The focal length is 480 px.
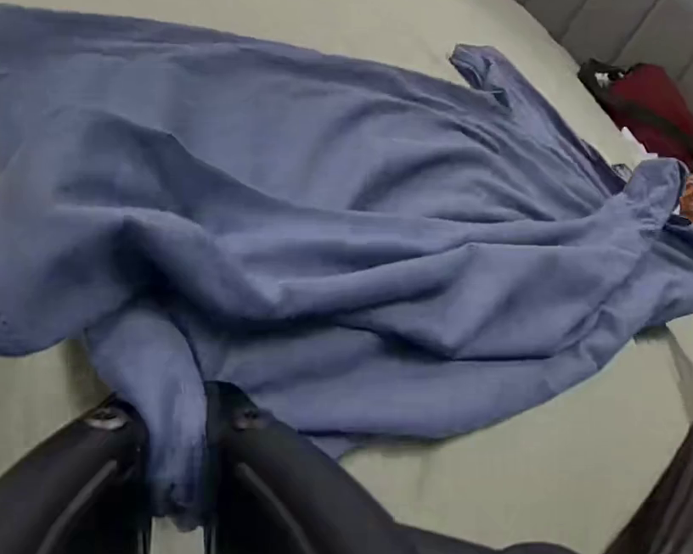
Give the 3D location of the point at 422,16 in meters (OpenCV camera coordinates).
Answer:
(0.126, -0.346, 0.607)

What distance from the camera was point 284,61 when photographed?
28.6 cm

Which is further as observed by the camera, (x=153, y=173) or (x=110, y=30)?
(x=110, y=30)

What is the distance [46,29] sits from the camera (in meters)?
0.201

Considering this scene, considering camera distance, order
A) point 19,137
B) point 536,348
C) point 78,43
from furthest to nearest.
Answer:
point 536,348 > point 78,43 > point 19,137

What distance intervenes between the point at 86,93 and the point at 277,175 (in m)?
0.105

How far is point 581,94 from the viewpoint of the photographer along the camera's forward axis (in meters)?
0.895

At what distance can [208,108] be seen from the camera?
0.232 m

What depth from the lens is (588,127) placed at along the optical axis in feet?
2.470

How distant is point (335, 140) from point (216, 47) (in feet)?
0.321

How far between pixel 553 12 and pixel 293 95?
1.190m

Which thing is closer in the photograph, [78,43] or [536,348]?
[78,43]

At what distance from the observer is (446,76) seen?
1.596 ft

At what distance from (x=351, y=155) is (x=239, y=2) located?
8.19 inches

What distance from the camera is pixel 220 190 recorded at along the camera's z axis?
190 millimetres

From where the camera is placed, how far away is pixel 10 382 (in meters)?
0.120

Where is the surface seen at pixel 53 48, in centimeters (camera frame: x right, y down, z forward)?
(-15.2, -12.1, 20.1)

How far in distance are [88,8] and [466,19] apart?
67.5cm

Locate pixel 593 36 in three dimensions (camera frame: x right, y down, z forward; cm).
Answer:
(66.0, -53.2, 104.0)

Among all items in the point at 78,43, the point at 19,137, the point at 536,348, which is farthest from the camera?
the point at 536,348

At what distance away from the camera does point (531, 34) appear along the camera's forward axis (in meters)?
0.991

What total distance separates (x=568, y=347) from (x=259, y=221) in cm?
20.9

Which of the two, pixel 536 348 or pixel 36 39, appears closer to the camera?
pixel 36 39
